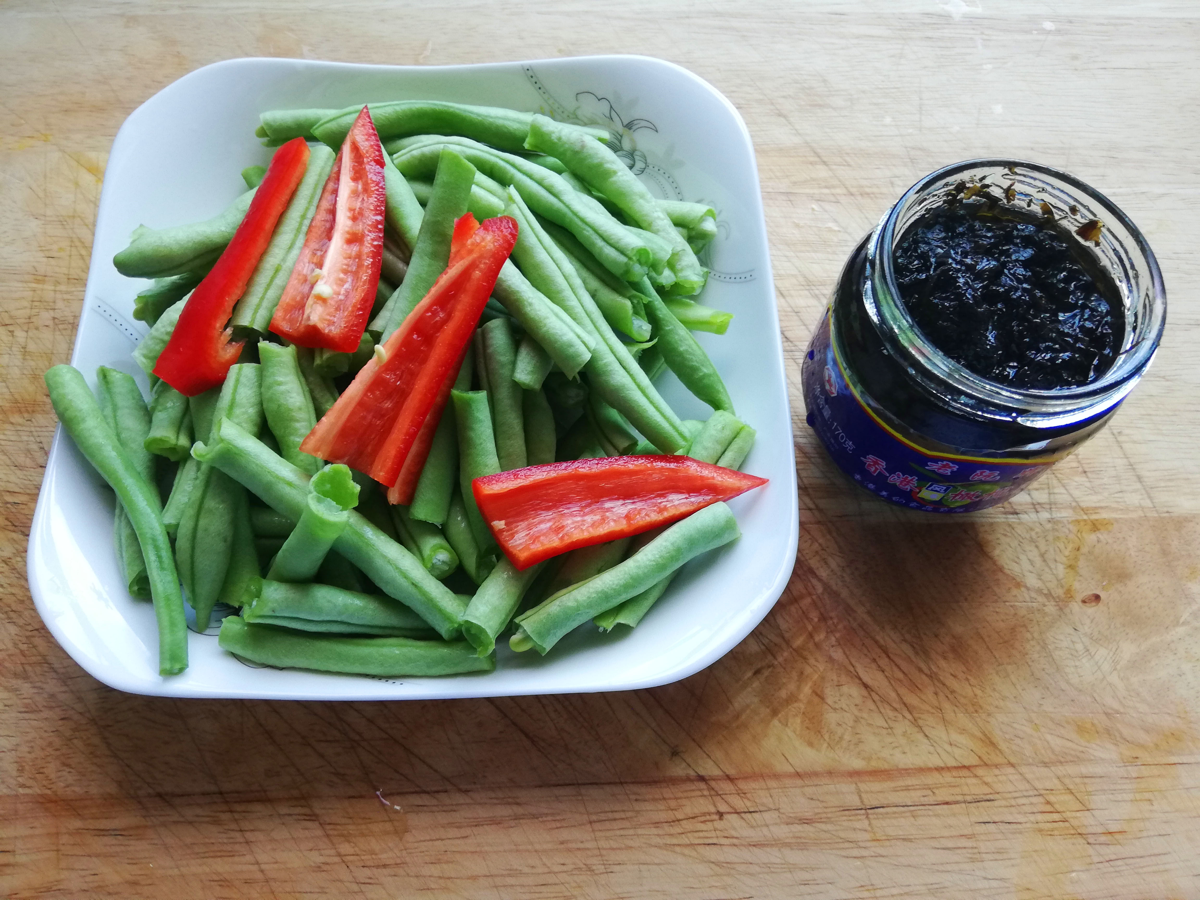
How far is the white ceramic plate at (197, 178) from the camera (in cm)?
24.5
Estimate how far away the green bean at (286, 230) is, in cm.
23.5
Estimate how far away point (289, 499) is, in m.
0.209
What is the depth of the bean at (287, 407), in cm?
22.4
